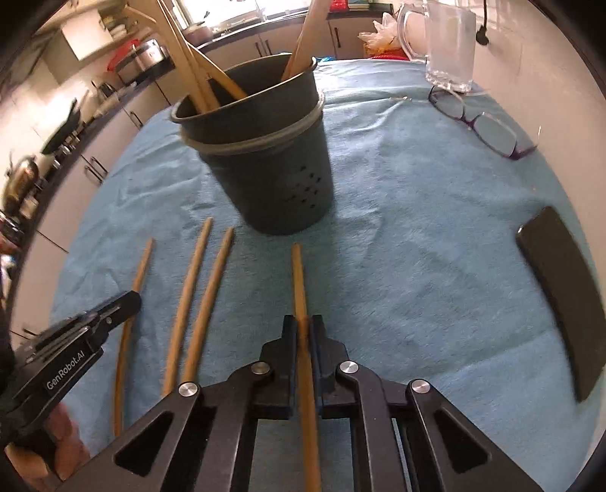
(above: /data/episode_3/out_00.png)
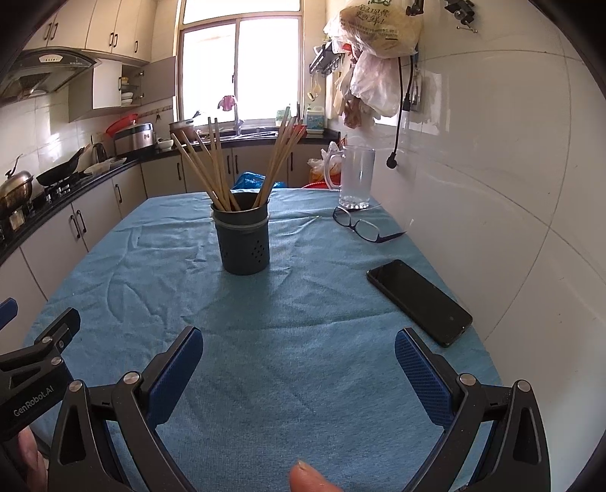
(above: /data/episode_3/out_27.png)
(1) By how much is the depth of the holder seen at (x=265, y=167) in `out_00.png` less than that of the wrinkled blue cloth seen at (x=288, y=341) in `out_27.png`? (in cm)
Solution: 13.7cm
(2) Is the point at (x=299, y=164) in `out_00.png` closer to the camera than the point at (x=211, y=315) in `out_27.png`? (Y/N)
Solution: Y
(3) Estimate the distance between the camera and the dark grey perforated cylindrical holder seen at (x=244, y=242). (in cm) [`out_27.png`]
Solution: 30.1cm
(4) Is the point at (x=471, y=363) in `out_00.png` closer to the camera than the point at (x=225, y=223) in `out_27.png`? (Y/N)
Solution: Y
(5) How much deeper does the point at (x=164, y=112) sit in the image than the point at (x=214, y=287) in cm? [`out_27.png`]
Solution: 119.8cm
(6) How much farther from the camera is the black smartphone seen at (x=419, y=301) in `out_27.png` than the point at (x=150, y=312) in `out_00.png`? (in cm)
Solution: 12.1cm
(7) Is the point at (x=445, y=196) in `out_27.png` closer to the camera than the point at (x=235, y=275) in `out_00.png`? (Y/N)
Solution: N
